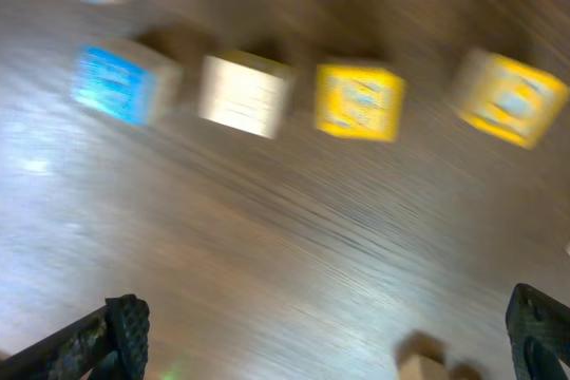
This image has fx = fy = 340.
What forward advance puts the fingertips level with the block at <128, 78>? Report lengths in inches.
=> 3.8 in
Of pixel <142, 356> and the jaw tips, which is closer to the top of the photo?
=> the jaw tips
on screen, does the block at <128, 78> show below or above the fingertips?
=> above
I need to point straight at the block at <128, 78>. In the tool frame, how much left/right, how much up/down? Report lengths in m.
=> 0.089 m left, 0.049 m up
